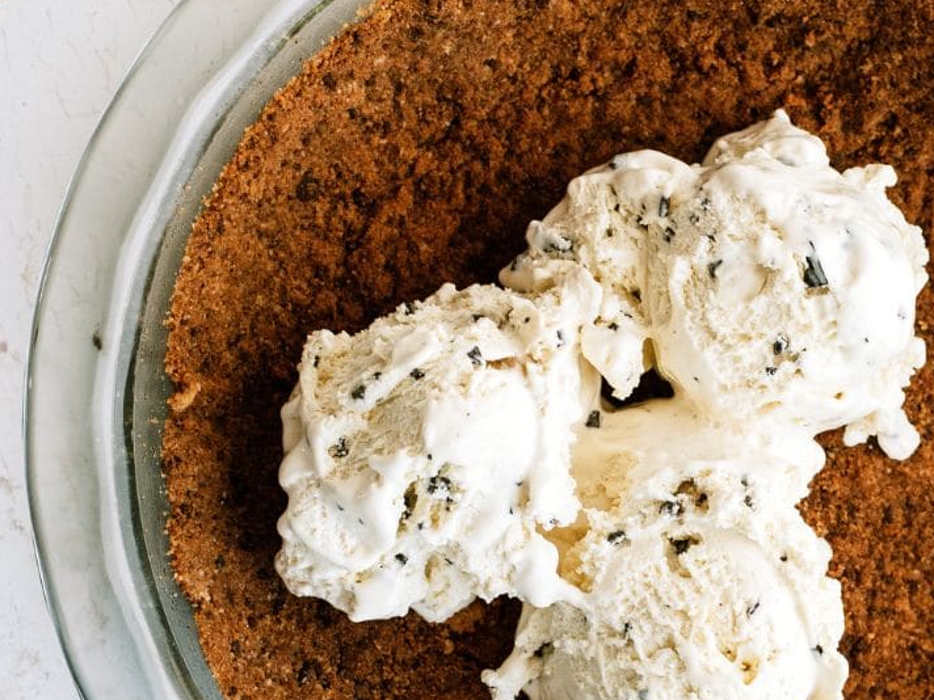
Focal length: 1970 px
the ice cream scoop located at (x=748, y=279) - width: 7.2 cm
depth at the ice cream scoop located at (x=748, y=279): 35.2 cm
